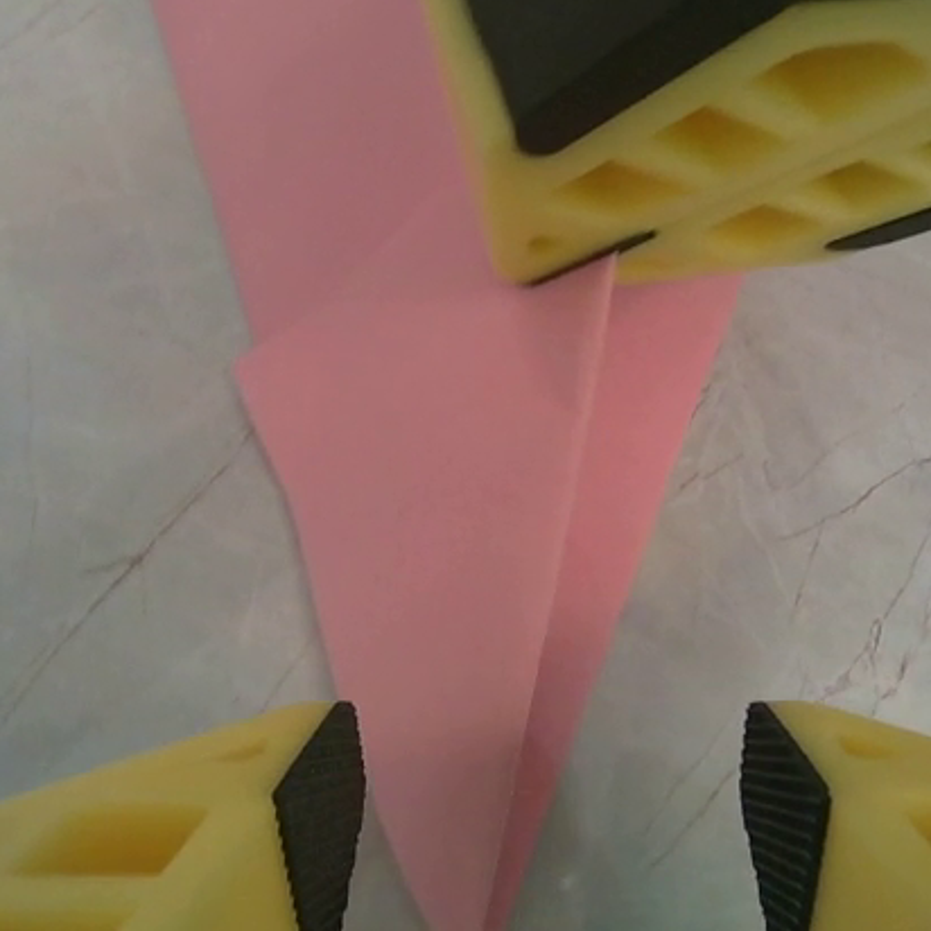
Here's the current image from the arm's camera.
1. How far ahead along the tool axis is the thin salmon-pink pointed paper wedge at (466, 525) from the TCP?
About 38 mm.
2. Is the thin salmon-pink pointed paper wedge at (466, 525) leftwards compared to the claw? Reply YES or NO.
YES.
